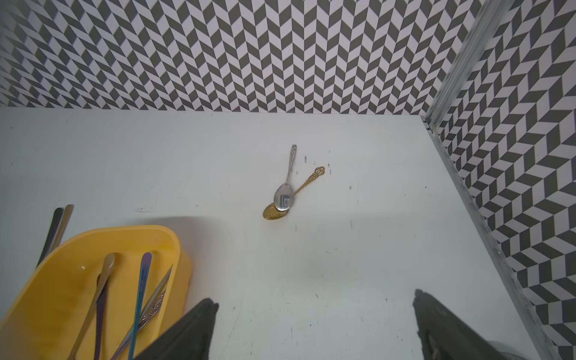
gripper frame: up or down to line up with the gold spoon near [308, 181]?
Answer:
It's down.
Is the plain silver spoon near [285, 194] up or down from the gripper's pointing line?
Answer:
Shift down.
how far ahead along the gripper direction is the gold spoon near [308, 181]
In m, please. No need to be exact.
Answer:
0.31 m or so.
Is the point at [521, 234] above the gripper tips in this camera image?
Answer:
Yes.
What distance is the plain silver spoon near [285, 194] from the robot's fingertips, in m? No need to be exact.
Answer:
roughly 0.30 m
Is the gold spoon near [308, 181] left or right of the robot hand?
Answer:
right
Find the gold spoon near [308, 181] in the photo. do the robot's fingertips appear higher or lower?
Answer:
The robot's fingertips are lower in the photo.
